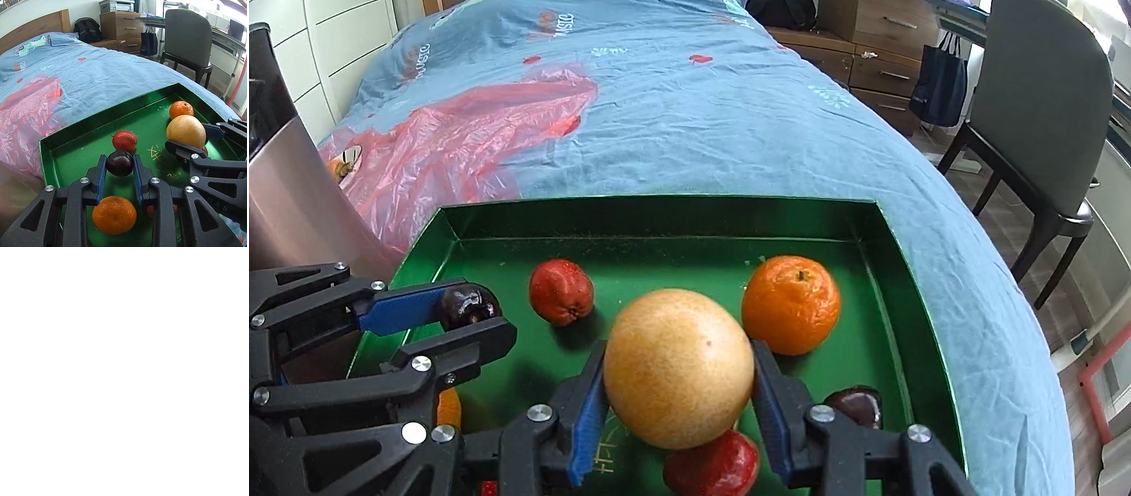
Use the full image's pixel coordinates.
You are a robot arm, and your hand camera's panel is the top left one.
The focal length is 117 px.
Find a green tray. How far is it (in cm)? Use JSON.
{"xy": [99, 125], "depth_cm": 19.5}
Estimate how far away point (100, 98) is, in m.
0.243
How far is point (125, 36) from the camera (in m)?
1.180
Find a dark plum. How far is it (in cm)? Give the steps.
Location: (120, 163)
Edge pixels: (105, 162), (133, 164)
Size in the image = √((133 − 105)² + (164 − 162)²) = 28 px
Real size ≈ 2.6 cm
Depth = focal length × real size / size in the image = 117 × 2.6 / 28 = 10.9 cm
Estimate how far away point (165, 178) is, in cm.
13.8
